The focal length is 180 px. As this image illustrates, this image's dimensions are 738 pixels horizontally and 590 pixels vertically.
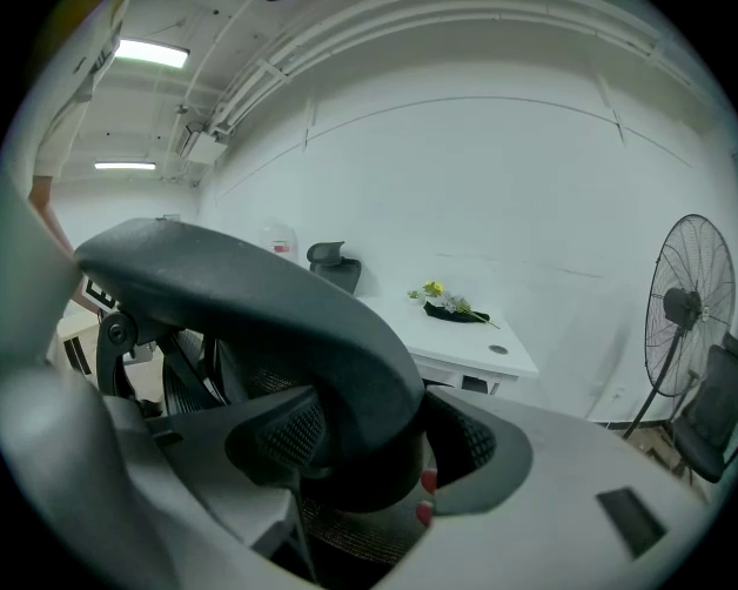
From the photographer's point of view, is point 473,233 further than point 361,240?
No

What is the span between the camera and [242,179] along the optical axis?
7.268 ft

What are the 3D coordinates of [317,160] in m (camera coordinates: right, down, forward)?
(-0.490, -1.297, 1.453)

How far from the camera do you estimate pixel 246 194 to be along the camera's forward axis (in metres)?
2.177

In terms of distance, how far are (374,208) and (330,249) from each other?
1.475ft

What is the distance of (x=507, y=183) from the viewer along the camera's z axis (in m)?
0.820

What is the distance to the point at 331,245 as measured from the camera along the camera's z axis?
4.304ft

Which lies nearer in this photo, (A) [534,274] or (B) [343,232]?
(A) [534,274]

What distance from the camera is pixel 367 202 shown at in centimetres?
128.5

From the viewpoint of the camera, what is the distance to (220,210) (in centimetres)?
277.2

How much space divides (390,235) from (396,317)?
0.635 meters

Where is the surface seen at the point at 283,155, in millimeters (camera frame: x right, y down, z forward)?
(-1004, -1651, 1685)

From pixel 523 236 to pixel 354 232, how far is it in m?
1.173

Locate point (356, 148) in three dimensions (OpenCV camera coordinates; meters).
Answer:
(-0.102, -1.223, 1.251)

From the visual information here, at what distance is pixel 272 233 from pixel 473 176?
1.722 metres

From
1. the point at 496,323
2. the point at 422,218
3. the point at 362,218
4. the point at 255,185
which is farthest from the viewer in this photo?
the point at 255,185

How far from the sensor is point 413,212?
1136 mm

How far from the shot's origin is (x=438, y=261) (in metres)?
1.106

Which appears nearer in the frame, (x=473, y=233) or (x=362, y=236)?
(x=473, y=233)

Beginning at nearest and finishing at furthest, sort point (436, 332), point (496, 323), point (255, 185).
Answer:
point (436, 332), point (496, 323), point (255, 185)

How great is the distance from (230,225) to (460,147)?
3.389 m

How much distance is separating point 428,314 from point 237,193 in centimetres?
333.9

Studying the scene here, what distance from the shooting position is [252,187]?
2.072 m
